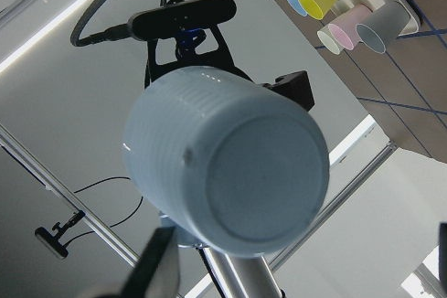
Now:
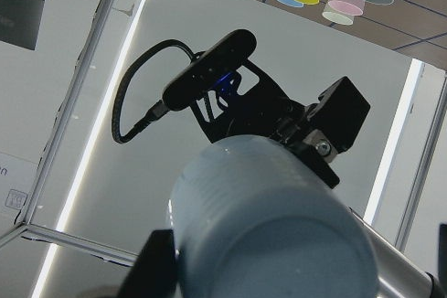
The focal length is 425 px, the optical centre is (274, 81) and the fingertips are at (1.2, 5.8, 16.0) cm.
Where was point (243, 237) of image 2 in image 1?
[241, 125]
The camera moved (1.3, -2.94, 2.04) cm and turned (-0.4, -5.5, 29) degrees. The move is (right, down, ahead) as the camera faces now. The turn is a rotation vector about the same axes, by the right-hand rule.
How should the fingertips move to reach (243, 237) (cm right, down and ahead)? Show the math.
In image 1: (241, 125)
Lens distortion: small
Without the rotation = (241, 125) rotated by (0.4, 5.5, -29) degrees = (305, 122)
Parallax in y = 122 − 237 = -115 px
Pixels from centre = 122 − 81 = 41 px
Depth = (focal length × move down − pixels from centre × move ahead) ÷ parallax = (425 × (-2.94) − 41 × 2.04) ÷ (-115) = (-1249.5 − 83.64) ÷ (-115) = -1333.14 ÷ (-115) = 11.6 cm
Right of the camera = (x − centre x) × depth ÷ focal length = (243 − 274) × 11.6 ÷ 425 = -0.8 cm
Down from the camera = (y − centre y) × depth ÷ focal length = (237 − 81) × 11.6 ÷ 425 = 4.3 cm
From the fingertips = (right, down, depth) − fingertips = (-0.8, 4.3, 11.6) − (1.2, 5.8, 16.0) = (-2.0, -1.5, -4.4) cm
Between the fingers? no
